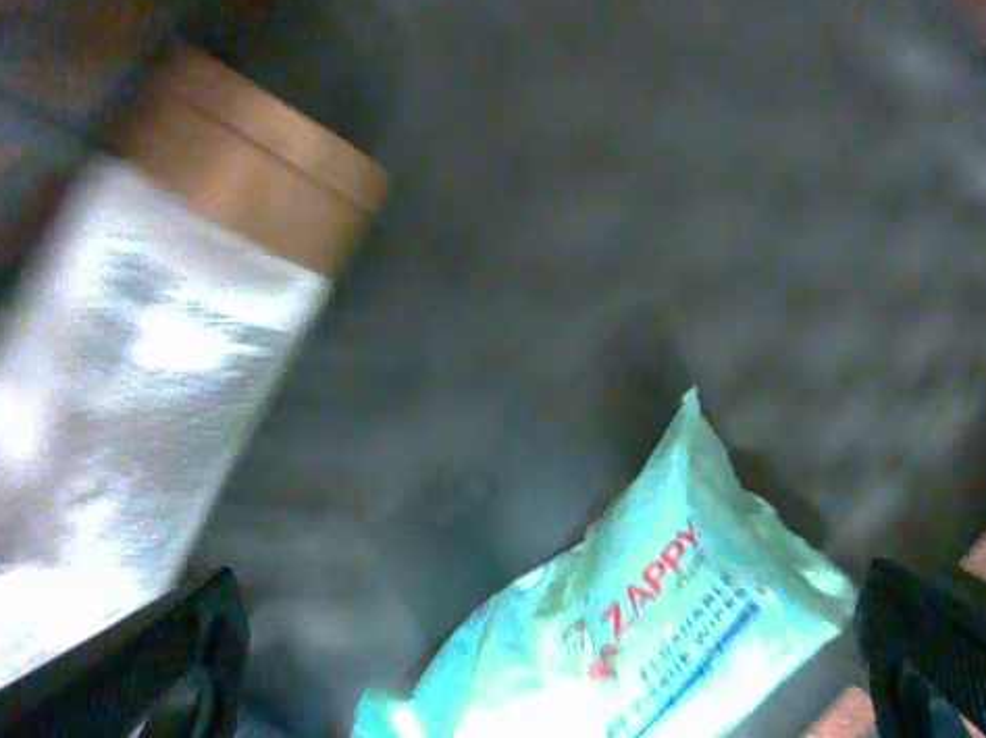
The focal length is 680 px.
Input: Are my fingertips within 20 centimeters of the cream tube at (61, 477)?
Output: Yes
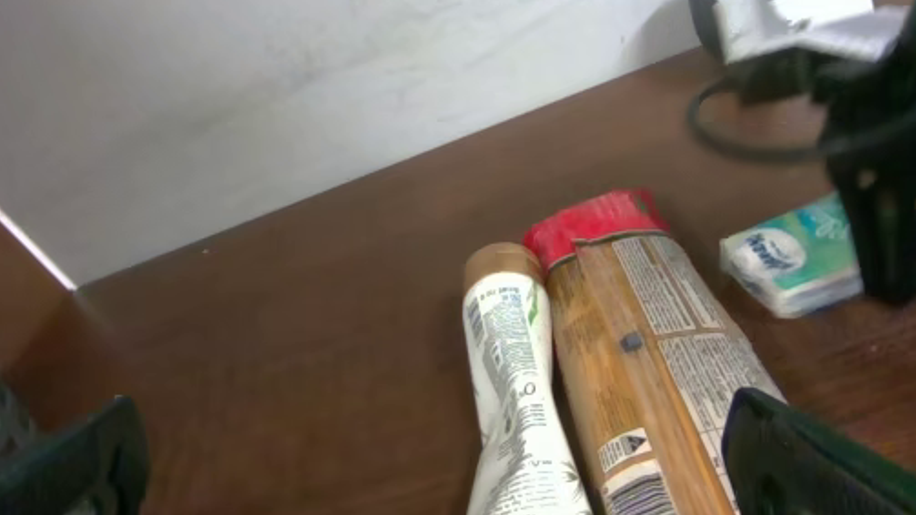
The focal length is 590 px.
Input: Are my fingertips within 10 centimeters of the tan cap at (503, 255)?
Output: No
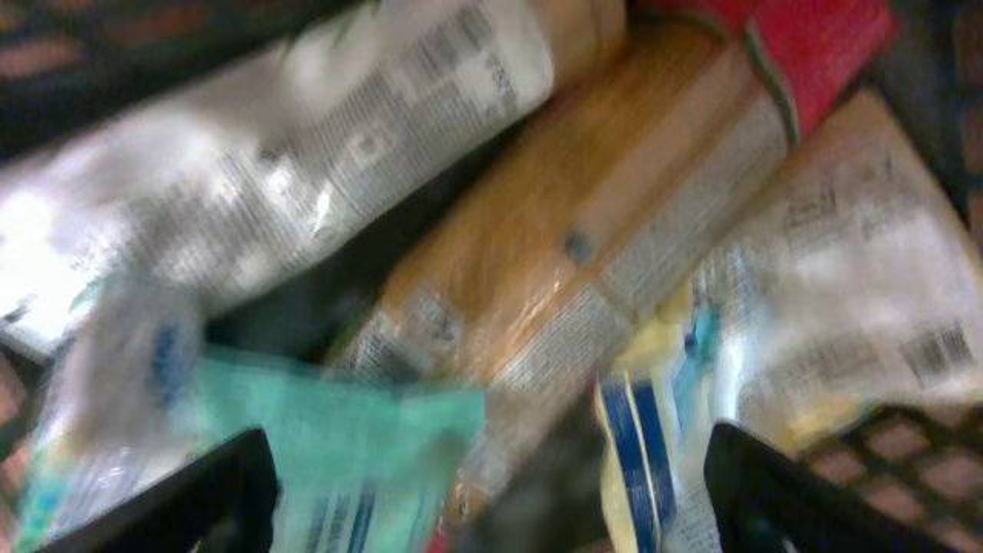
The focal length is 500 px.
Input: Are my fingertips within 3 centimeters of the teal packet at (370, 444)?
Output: No
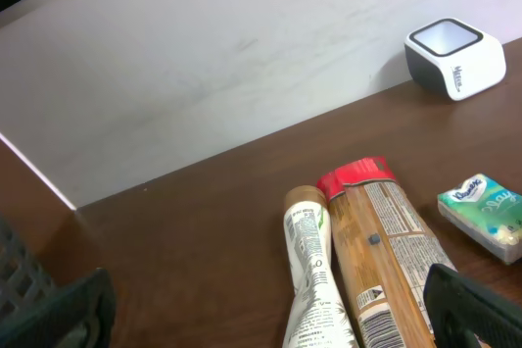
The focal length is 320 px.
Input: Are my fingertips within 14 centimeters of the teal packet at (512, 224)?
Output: No
